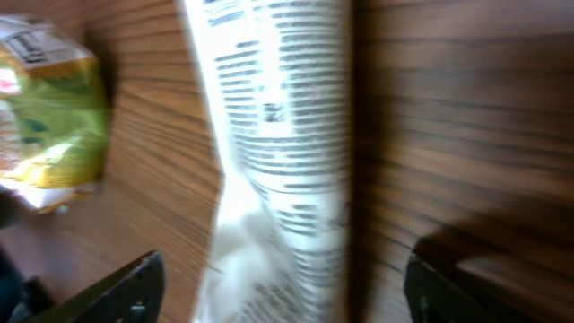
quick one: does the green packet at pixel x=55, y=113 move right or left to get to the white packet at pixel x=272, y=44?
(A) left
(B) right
(B) right

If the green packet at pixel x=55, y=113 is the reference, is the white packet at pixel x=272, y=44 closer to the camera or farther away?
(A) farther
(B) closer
(B) closer

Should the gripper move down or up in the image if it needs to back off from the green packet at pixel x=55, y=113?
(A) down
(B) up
(A) down

